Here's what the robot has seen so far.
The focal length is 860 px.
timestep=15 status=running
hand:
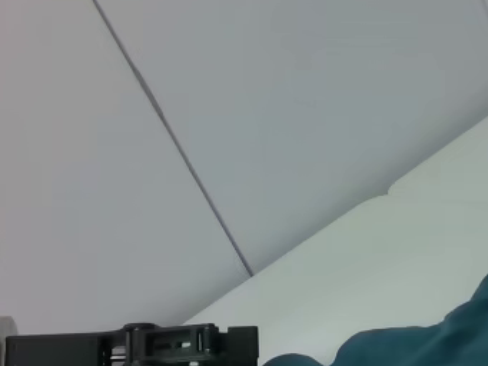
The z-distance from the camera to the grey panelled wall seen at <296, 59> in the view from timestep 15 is 0.885 m.
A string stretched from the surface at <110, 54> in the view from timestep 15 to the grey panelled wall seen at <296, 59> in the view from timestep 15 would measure 0.186 m.
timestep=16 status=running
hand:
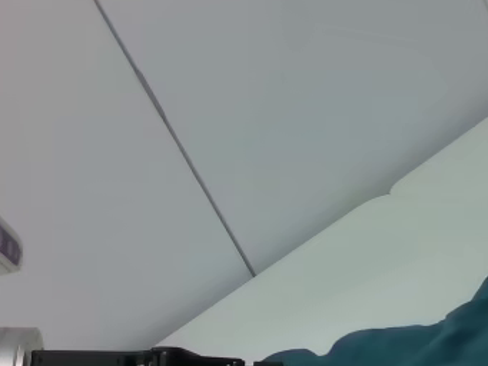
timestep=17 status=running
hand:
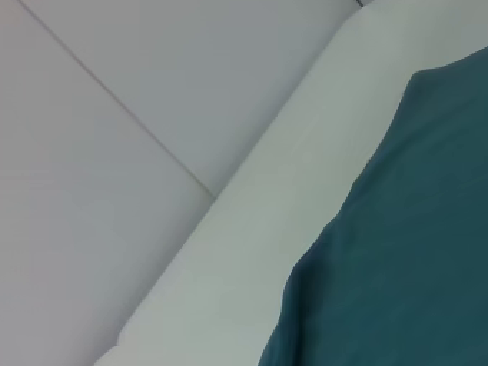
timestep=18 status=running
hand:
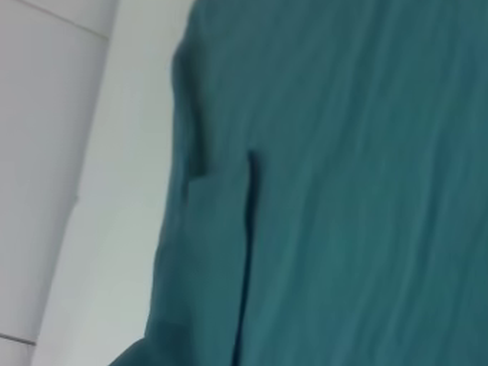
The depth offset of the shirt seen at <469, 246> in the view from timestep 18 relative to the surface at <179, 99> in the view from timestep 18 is -0.358 m.
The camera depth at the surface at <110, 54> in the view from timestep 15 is 0.820 m.
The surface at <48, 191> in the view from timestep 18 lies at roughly 1.011 m from the camera.
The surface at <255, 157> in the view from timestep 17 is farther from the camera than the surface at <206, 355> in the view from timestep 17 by 0.339 m.
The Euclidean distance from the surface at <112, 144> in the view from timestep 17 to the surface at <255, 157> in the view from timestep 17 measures 0.166 m.
